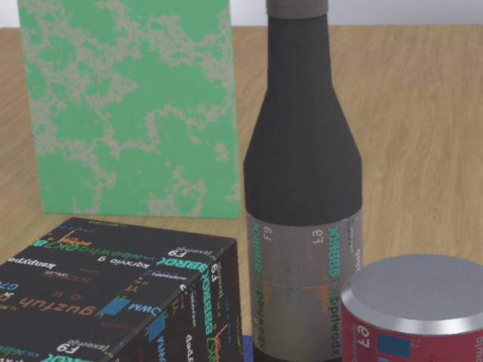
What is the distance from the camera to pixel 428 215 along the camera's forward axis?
2.789 metres

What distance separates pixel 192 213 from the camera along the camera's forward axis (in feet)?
9.332

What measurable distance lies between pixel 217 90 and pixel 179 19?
0.199m

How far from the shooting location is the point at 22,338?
24.8cm

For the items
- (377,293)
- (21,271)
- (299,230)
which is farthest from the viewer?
(299,230)

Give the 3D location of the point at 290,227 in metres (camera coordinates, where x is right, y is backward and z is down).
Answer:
(0.024, -0.528, 0.023)

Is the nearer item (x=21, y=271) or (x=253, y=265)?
(x=21, y=271)

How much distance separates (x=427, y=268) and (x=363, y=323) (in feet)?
0.169

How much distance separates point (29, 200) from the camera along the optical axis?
303.2cm

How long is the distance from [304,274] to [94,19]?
2254 millimetres

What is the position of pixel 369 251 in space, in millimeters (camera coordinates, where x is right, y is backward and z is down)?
(306, -2597, 169)

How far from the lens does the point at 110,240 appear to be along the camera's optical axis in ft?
0.981

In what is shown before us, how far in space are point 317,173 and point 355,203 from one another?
0.101 ft

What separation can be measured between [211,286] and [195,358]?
19 millimetres

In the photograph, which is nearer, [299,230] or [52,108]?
[299,230]

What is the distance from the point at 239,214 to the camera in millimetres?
2859

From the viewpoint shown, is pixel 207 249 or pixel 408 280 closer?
pixel 207 249

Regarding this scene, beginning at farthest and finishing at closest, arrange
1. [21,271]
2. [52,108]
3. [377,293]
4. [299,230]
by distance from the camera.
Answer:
1. [52,108]
2. [299,230]
3. [377,293]
4. [21,271]

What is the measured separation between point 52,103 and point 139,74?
0.840 ft

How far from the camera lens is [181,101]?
273.9 centimetres

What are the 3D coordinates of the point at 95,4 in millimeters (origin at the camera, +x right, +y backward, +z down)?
(-363, -2693, -440)

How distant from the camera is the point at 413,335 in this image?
0.440 meters

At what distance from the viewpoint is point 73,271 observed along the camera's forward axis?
281 mm
